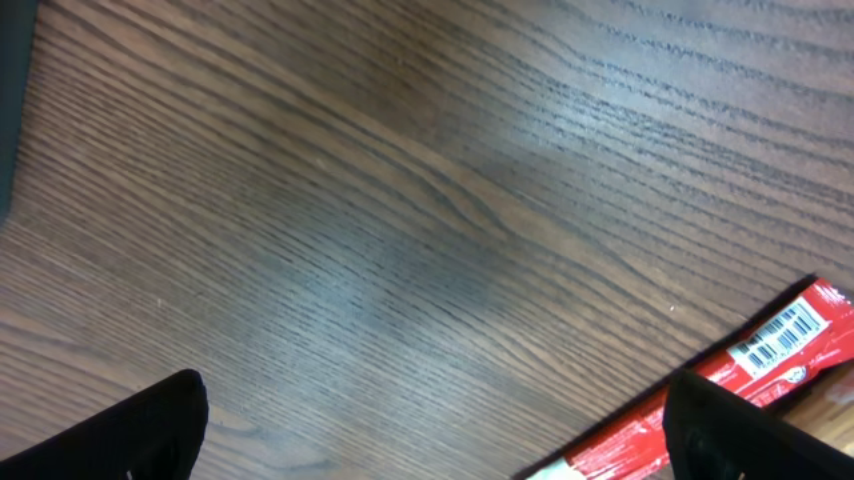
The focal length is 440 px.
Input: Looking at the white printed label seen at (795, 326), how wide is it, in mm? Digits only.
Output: 15
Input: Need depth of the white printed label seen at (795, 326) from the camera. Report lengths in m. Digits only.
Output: 0.163
